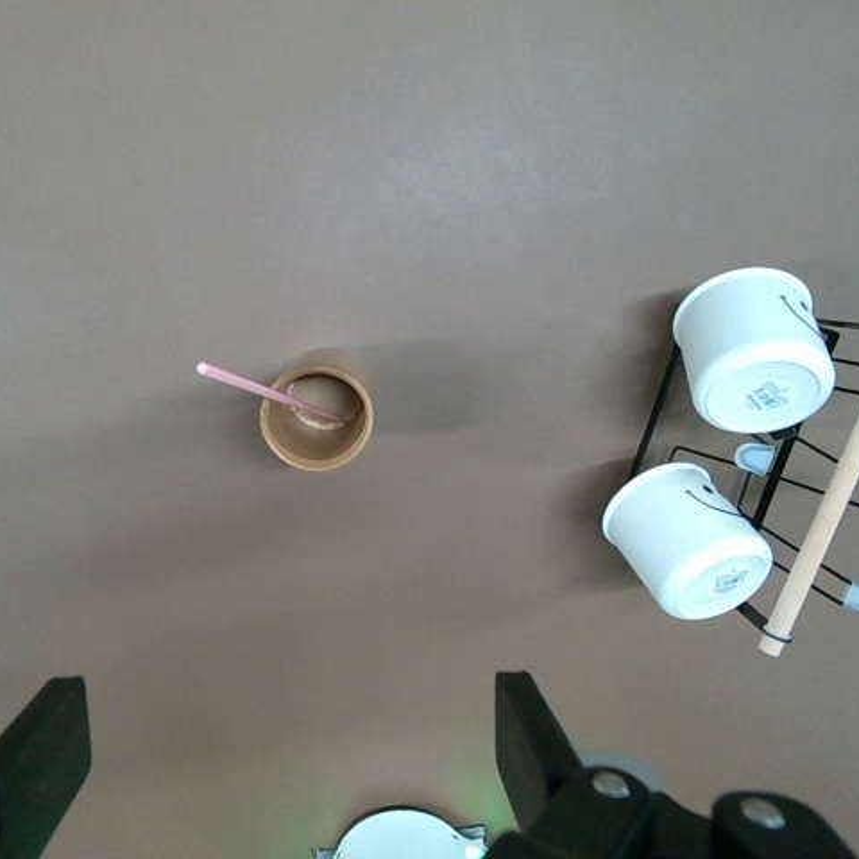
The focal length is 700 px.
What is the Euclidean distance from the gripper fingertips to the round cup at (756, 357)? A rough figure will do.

approximately 42 cm

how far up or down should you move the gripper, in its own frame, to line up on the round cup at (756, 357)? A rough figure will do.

8 cm up

